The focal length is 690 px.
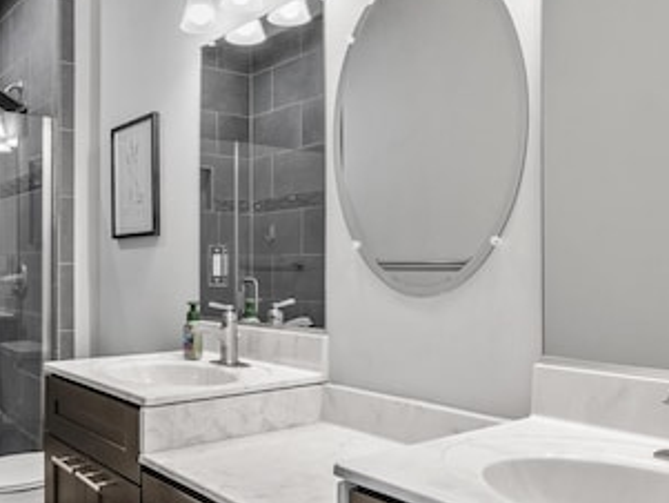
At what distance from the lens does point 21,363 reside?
296 cm

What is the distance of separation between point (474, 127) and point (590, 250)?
1.18 ft

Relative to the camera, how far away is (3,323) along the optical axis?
119 inches

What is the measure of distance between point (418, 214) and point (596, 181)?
402 millimetres

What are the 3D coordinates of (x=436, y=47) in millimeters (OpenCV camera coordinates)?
(218, -458, 1627)

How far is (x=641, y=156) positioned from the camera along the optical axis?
1320mm

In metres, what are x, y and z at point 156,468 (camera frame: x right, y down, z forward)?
(-0.38, 0.47, 1.42)

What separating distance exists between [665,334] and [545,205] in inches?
12.4

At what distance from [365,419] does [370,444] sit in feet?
0.33

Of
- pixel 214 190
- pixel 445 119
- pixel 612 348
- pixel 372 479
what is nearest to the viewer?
pixel 372 479

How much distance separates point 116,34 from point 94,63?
221 millimetres

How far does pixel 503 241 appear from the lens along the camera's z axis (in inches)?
59.1

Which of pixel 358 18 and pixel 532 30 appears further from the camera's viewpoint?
pixel 358 18

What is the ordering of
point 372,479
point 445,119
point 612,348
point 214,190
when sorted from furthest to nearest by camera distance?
point 214,190
point 445,119
point 612,348
point 372,479

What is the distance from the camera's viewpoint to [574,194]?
4.59ft

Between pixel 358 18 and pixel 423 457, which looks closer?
pixel 423 457

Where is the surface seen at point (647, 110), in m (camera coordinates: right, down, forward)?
(0.53, -0.24, 1.31)

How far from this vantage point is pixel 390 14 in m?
1.72

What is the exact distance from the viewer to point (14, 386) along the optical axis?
2.99m

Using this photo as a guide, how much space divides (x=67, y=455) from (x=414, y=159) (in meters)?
1.21

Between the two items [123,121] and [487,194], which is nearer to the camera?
[487,194]

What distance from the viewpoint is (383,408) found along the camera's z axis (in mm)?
1663

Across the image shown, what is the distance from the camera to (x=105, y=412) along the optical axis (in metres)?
1.61
